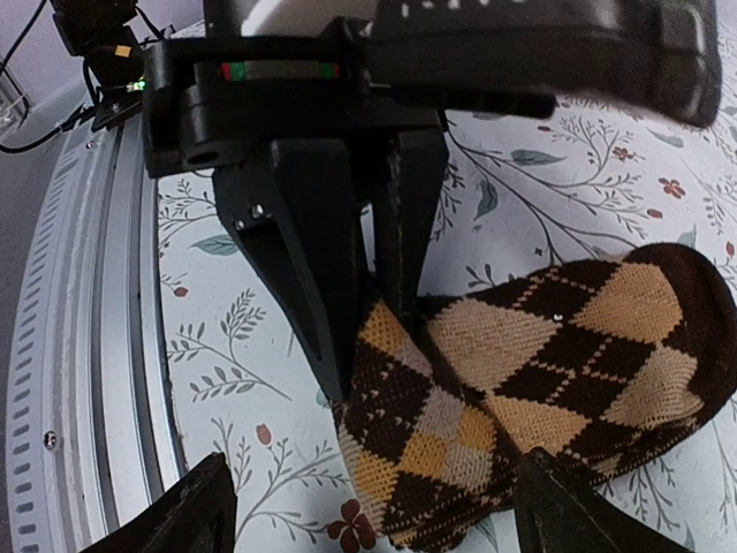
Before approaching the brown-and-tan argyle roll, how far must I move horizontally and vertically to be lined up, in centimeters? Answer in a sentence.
Go 7.7 centimeters right and 0.9 centimeters up.
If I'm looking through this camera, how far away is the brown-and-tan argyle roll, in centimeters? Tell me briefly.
Somewhere near 11.9 centimeters.
